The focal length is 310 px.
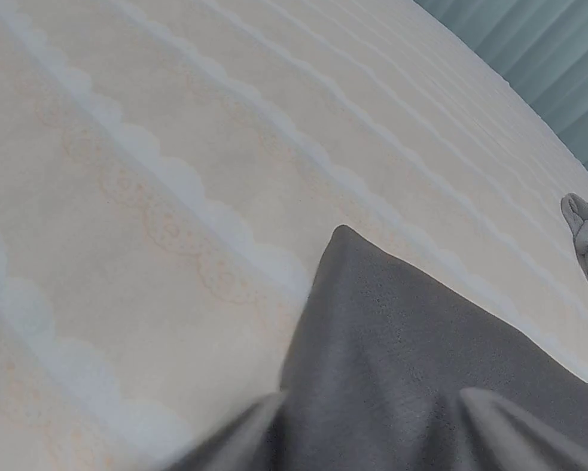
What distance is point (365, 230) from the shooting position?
6.39 inches

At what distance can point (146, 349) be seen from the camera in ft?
0.318

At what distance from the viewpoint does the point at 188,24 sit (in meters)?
0.205

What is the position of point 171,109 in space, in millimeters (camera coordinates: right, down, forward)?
(-65, -64, 156)

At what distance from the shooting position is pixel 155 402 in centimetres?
8.9

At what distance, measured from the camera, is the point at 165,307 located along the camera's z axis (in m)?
0.107

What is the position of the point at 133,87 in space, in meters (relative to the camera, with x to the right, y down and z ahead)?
(-0.089, -0.077, 0.154)

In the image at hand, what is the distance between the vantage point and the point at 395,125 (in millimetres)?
242

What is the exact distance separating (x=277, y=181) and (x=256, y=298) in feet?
0.208

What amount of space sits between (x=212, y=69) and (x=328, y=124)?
3.27 inches

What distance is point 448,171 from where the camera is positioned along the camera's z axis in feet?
0.786

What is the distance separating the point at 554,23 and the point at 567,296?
1376 mm

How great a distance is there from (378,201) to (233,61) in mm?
137

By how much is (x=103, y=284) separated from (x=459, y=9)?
1572 millimetres

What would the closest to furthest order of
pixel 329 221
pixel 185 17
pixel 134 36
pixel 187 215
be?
1. pixel 187 215
2. pixel 329 221
3. pixel 134 36
4. pixel 185 17

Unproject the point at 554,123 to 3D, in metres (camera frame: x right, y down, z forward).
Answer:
(1.163, -0.542, 1.051)

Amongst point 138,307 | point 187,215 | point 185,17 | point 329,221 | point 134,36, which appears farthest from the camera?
point 185,17

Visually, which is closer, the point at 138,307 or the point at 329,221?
the point at 138,307

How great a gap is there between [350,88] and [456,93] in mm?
255

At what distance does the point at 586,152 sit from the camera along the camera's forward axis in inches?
40.02

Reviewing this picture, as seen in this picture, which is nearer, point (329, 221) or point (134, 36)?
point (329, 221)

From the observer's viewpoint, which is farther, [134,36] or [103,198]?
[134,36]

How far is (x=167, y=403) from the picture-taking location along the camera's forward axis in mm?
90
